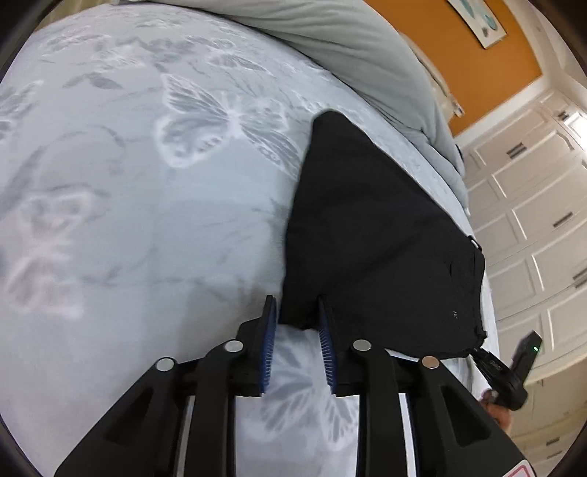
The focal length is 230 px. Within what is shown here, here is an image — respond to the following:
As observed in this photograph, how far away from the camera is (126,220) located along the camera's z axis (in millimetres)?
92

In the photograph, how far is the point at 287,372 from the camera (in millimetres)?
111

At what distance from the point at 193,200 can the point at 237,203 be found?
29mm

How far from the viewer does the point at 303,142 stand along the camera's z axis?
220 millimetres

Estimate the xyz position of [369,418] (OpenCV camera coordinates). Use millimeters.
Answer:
(20, 46, 46)

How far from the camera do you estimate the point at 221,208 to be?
0.430 feet

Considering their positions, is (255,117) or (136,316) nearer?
(136,316)

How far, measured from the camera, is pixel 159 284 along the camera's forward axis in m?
0.092

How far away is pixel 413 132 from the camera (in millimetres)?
681

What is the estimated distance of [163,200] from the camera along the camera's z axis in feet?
0.358

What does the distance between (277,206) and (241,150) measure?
5.4cm

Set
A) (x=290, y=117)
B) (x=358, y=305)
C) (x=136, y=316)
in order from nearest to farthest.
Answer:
(x=136, y=316) → (x=358, y=305) → (x=290, y=117)

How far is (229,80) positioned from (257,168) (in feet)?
0.465

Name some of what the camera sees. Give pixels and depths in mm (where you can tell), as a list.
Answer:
- black pants (374, 239): 183 mm
- pale butterfly-print bedspread (147, 220): 100 mm
- rumpled grey duvet (349, 48)

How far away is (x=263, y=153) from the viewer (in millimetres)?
176

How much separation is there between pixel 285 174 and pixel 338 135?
82 mm

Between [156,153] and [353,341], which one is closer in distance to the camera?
[353,341]

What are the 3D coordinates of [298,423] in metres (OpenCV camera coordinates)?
(0.002, 0.098, 0.099)
